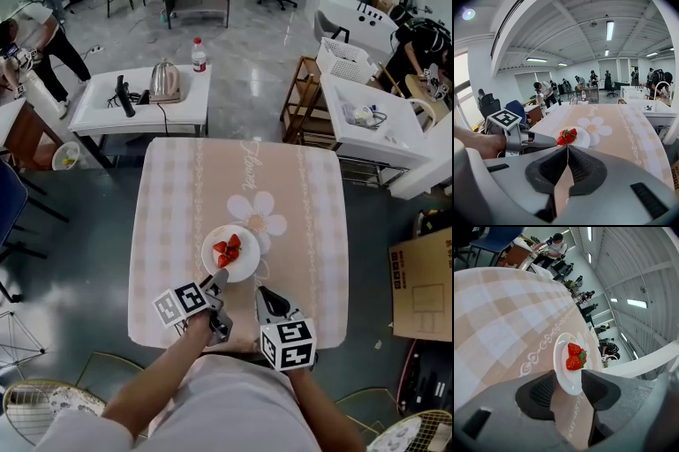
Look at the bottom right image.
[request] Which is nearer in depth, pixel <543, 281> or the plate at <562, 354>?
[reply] plate at <562, 354>
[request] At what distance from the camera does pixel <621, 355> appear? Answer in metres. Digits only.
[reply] 3.906
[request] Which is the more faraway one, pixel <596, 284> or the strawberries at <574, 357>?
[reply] pixel <596, 284>
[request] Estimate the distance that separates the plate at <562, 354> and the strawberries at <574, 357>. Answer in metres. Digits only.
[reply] 0.027
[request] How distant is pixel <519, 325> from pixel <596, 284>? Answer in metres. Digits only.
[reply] 5.962
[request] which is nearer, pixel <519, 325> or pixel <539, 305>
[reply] pixel <519, 325>
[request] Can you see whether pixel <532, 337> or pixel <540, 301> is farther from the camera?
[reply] pixel <540, 301>
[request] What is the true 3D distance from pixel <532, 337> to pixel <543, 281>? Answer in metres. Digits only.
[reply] 0.210
